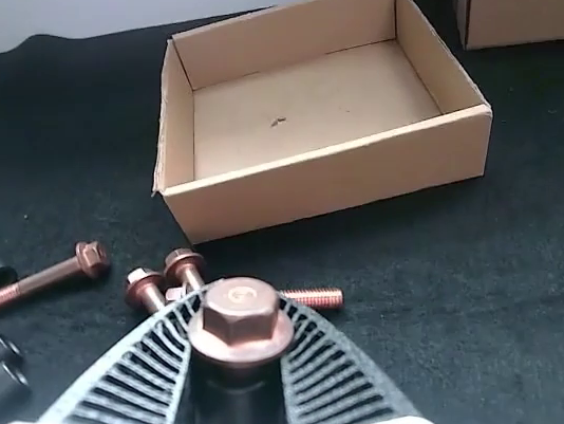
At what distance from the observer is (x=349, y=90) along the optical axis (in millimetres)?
308

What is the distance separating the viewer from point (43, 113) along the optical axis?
37.1 cm

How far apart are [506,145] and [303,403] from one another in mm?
216

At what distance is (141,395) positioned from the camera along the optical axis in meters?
0.089

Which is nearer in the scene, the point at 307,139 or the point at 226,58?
the point at 307,139

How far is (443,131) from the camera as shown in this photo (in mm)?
218

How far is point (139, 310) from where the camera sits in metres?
0.236

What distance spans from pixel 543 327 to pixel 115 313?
0.630 ft

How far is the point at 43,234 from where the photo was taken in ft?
0.933

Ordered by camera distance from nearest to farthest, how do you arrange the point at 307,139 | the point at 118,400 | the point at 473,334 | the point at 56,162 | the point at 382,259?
the point at 118,400, the point at 473,334, the point at 382,259, the point at 307,139, the point at 56,162

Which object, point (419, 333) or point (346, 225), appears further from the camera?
point (346, 225)

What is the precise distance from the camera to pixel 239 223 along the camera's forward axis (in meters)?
0.246

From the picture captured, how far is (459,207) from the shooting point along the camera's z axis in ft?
0.787

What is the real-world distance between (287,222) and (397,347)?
0.287ft

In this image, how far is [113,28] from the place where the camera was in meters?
0.436

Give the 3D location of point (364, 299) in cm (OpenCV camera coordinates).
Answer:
(3.7, 4.0, 21.8)

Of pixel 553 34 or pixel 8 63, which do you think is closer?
pixel 553 34

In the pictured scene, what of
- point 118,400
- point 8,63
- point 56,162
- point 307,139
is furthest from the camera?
point 8,63

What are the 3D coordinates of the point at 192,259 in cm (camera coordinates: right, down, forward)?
(-4.3, 2.3, 23.1)

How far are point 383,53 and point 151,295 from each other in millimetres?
219

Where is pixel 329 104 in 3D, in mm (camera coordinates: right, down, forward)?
(29, -68, 304)

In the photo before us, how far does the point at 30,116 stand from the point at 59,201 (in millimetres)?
115

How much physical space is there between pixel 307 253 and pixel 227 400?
14.4cm
